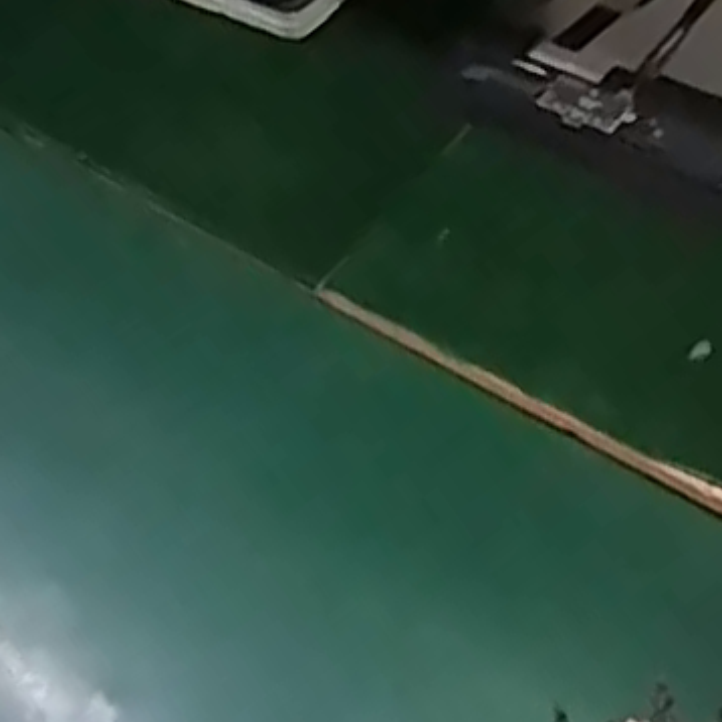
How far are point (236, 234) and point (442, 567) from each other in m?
0.219

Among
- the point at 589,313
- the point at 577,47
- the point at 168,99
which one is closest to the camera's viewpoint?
the point at 589,313

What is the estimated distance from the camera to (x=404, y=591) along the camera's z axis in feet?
2.162

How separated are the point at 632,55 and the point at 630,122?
1.74 inches

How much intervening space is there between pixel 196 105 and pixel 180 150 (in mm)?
35

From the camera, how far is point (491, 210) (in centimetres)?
52.7

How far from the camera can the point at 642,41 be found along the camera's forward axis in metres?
0.545

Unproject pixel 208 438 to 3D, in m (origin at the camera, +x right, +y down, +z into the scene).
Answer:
(-0.079, 0.040, 0.659)

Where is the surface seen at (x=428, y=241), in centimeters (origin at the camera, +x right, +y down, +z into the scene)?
(2.9, -5.1, 52.8)

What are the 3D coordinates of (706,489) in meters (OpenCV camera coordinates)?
(0.124, 0.046, 0.441)

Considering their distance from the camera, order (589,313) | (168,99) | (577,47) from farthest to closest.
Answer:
(168,99) > (577,47) > (589,313)

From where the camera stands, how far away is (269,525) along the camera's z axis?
66.7cm

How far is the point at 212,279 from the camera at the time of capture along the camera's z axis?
608mm

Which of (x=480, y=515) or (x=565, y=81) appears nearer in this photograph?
(x=565, y=81)

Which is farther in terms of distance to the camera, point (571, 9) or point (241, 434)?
point (241, 434)

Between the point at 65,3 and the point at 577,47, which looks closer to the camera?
the point at 577,47

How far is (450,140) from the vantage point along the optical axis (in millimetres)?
551

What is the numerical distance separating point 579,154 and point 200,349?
0.736 ft

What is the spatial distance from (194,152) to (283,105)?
48mm

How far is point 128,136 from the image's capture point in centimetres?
59.5

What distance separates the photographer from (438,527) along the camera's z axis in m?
0.651

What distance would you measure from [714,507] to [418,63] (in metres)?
0.256

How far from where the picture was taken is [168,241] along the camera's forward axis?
0.597m
